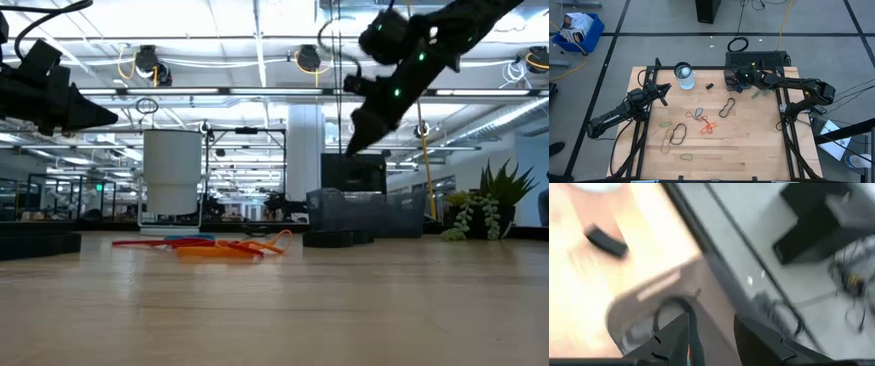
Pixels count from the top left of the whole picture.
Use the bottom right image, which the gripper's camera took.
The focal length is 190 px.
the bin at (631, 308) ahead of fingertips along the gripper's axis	0.077 m
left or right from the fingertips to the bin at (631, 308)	Left
